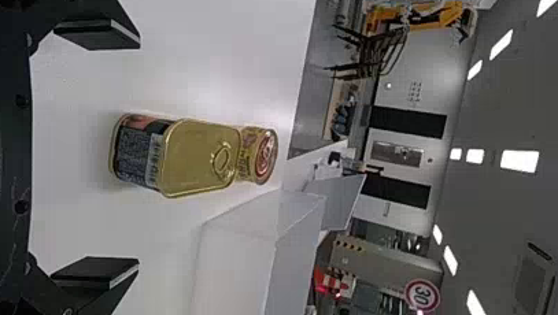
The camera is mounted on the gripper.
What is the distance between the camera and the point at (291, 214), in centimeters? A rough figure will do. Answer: Roughly 42 cm.
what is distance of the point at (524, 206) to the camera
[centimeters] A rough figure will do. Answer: Roughly 383 cm.
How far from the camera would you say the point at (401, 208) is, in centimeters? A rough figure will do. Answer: Roughly 985 cm.
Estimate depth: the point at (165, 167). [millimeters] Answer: Roughly 214 mm.
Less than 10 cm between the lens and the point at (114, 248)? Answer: No.
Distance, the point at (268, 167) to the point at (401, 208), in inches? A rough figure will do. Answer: Roughly 411 in.
